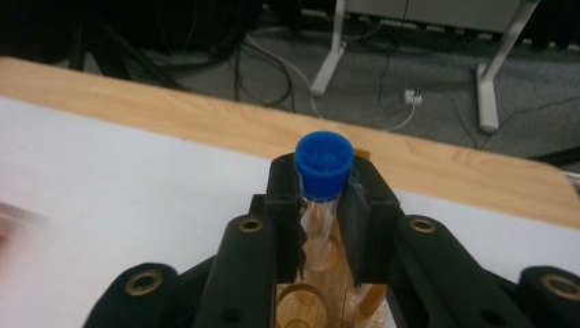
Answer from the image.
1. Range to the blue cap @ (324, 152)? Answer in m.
0.090 metres
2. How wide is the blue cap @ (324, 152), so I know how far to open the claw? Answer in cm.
1.5 centimetres
